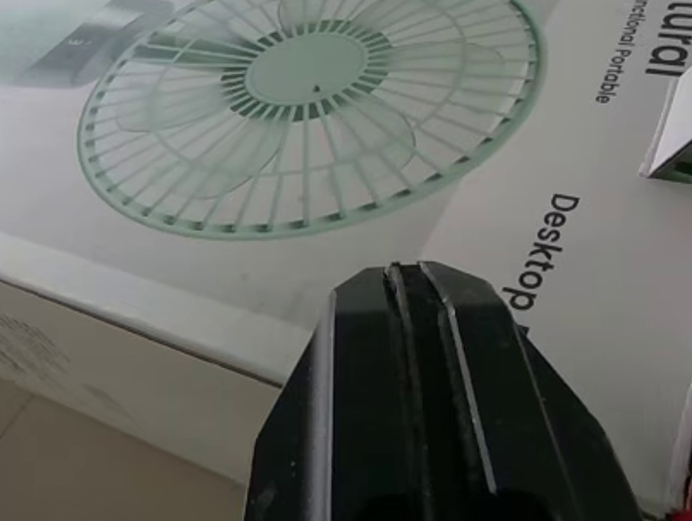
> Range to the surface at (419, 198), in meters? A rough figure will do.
0.12 m
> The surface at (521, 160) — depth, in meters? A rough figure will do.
0.12 m
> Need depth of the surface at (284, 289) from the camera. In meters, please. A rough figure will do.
0.11 m
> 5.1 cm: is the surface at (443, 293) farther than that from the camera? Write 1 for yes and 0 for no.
1
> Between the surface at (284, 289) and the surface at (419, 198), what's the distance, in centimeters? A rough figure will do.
3 cm
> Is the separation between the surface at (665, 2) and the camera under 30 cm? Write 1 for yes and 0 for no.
1
